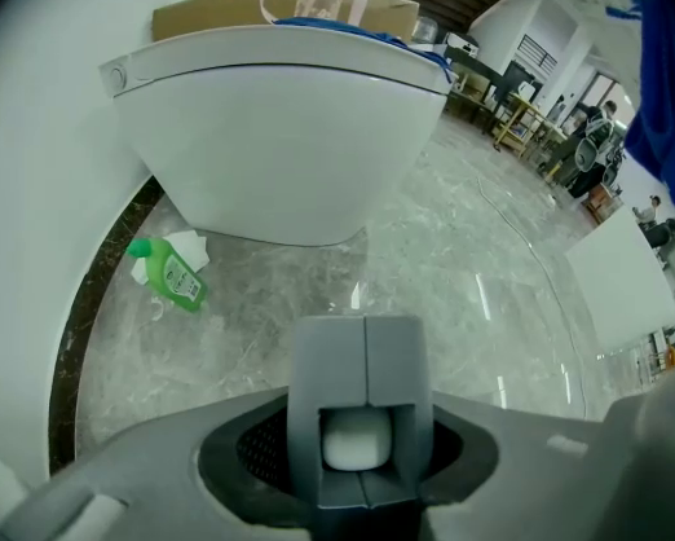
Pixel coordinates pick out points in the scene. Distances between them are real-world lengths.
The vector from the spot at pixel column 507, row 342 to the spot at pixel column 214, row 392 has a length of eighty-seven centimetres.
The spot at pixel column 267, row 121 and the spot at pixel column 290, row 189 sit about fifteen centimetres from each other.
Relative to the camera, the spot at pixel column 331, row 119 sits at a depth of twenty-seven centimetres.
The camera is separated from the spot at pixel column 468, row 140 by one hundred sixty-six centimetres.
